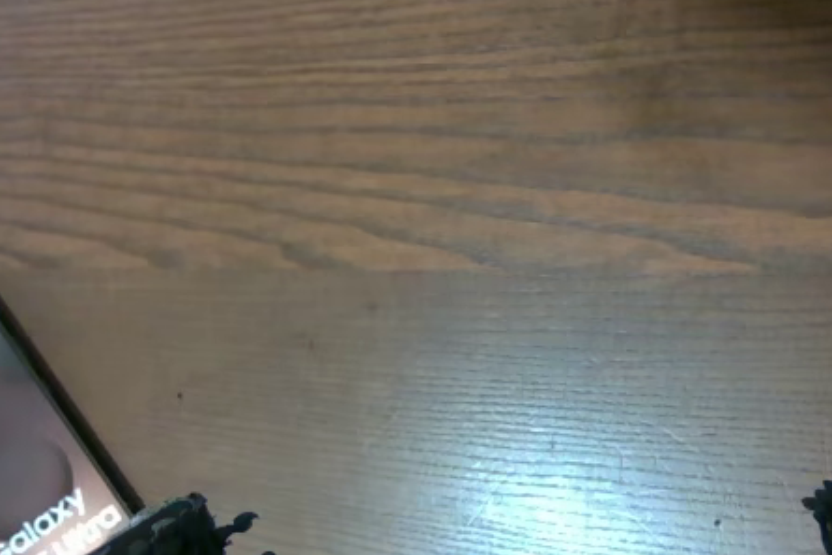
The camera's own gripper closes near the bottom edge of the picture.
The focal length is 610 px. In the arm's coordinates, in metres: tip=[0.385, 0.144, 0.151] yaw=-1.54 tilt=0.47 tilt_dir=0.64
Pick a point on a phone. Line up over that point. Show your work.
Phone: pixel (23, 479)
Where the gripper would land: (612, 380)
Offset right in the image ≈ -0.329 m
Offset up in the image ≈ -0.073 m
Image right, in the arm's axes = (cos(yaw), sin(yaw)) = (cos(-1.54), sin(-1.54)) = (0.031, -1.000)
Image up, in the arm's axes = (-sin(yaw), cos(yaw)) = (1.000, 0.031)
Move = offset right × image right + offset up × image up = -0.329 × (0.031, -1.000) + (-0.073) × (1.000, 0.031) = (-0.083, 0.327) m
New position = tip + move = (0.385, 0.144) + (-0.083, 0.327) = (0.302, 0.471) m
Length of the move = √((-0.083)² + 0.327²) = 0.337 m
Lined up already (within 0.02 m)? 0.337 ≥ 0.02, so no
